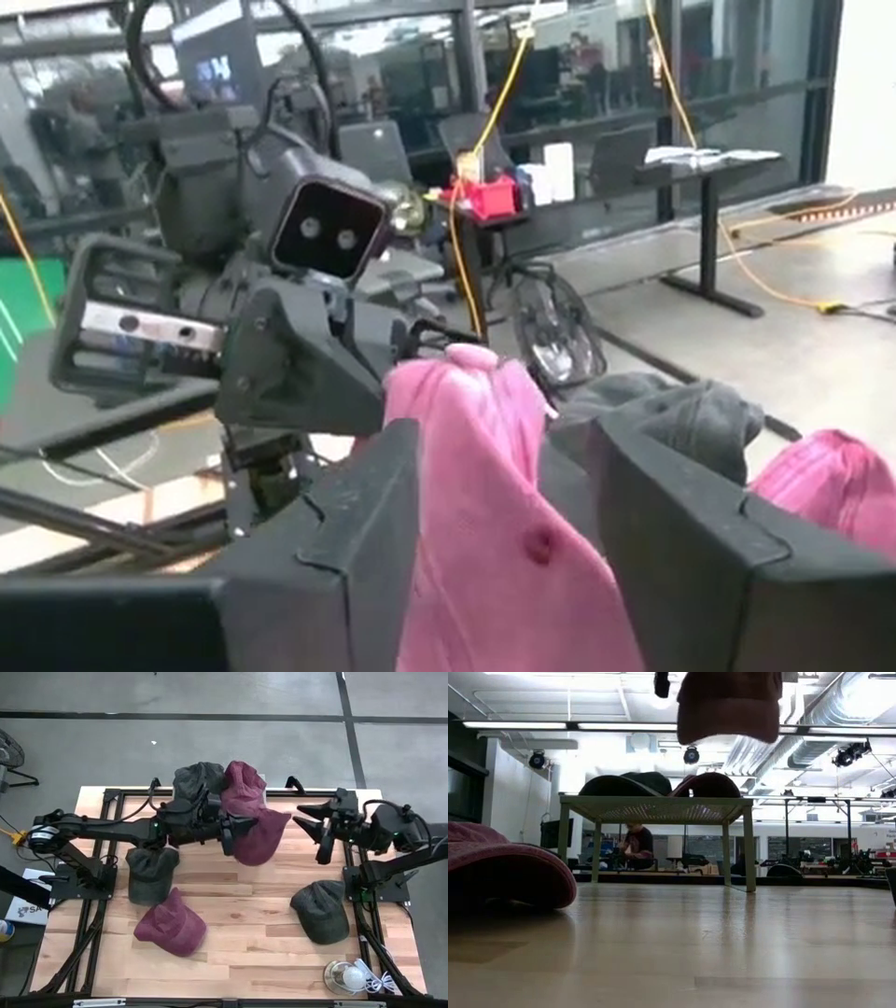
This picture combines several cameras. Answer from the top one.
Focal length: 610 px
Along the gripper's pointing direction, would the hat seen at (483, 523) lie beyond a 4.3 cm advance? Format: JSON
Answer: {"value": false}
